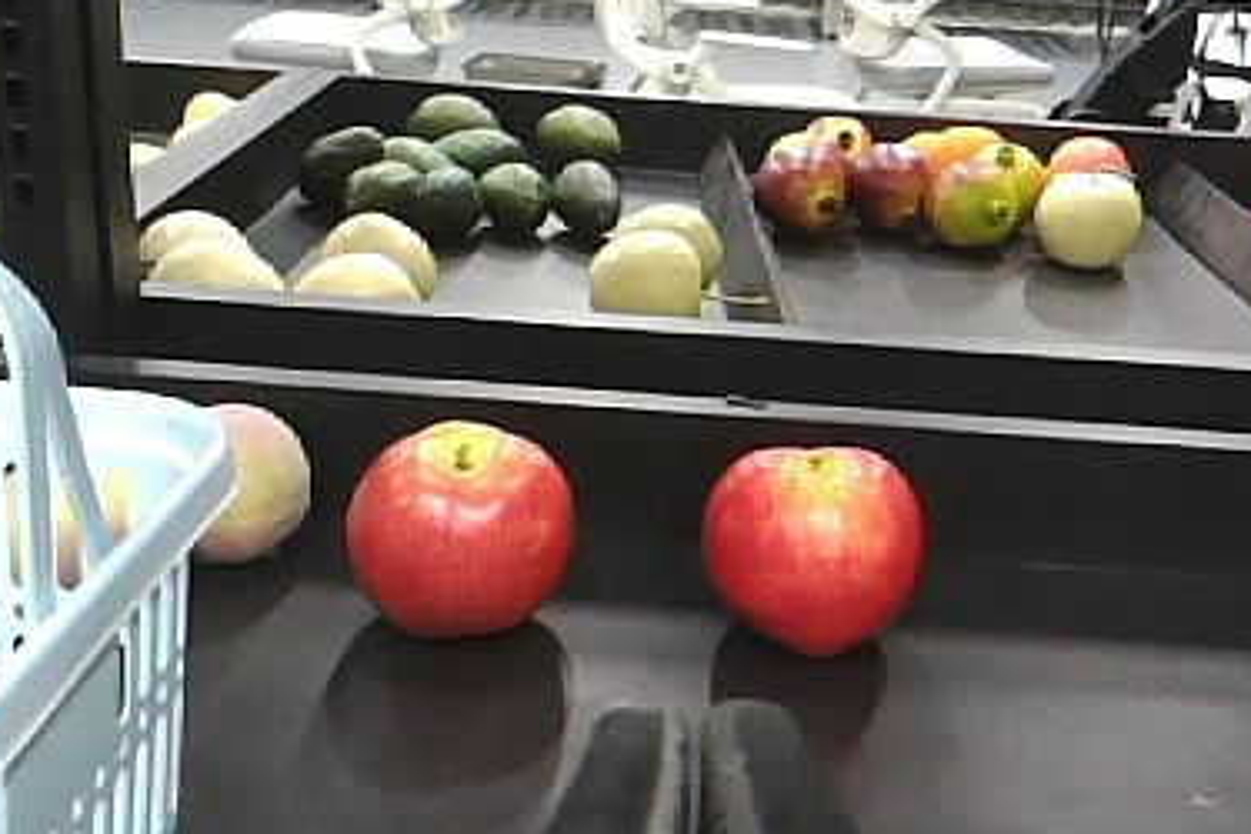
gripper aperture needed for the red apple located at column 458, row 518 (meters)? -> 0.097 m or so.
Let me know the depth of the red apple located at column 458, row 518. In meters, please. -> 0.689 m, roughly.
